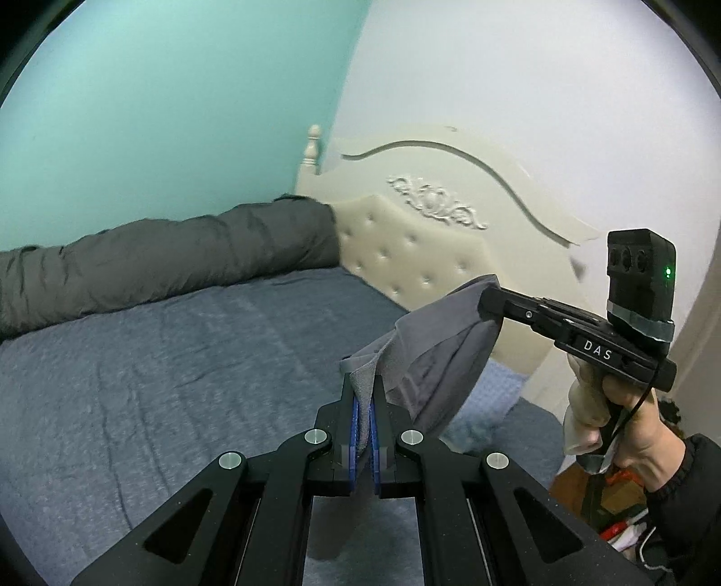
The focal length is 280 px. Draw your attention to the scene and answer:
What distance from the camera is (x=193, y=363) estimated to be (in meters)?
0.585

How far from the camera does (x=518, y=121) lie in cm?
61.8

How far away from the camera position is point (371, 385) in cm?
11.4

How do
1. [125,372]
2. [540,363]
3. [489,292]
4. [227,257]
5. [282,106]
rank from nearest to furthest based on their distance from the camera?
[489,292], [125,372], [540,363], [227,257], [282,106]

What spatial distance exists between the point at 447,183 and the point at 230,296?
0.774 m

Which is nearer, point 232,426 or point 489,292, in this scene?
point 489,292

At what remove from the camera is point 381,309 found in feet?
3.128

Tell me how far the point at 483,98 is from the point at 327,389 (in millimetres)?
1015

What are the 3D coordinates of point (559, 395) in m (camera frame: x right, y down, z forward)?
(0.593, 0.266, 0.643)

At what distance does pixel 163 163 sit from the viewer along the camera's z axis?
77.1cm

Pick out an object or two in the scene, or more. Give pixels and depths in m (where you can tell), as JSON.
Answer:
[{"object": "grey garment", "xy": [444, 343]}, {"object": "cream tufted headboard", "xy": [406, 244], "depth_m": 0.906}, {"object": "blue bed", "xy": [158, 361], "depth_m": 0.547}]

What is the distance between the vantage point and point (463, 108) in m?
0.729

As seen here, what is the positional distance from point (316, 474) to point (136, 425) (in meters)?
0.589

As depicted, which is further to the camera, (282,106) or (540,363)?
(282,106)

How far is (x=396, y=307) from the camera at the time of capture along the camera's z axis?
97.7 centimetres

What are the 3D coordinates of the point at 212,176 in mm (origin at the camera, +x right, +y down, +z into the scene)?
(-625, -546, 959)

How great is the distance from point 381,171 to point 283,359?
713 millimetres

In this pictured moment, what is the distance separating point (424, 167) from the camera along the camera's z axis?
793 millimetres
